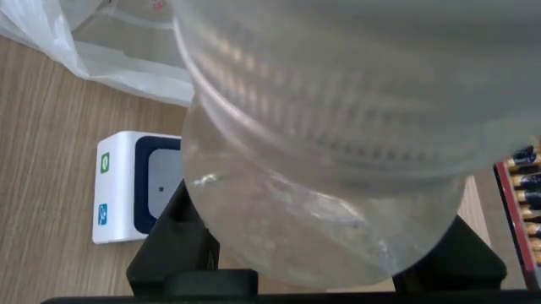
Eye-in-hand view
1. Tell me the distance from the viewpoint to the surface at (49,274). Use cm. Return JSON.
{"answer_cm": 22.1}
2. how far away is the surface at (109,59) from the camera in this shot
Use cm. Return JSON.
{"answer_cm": 28.2}
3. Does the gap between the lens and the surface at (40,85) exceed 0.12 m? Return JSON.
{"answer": true}
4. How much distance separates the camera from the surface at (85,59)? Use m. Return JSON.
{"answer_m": 0.214}
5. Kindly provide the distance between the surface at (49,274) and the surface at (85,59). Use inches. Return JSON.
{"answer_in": 6.9}
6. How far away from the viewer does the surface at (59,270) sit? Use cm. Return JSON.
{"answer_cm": 22.6}
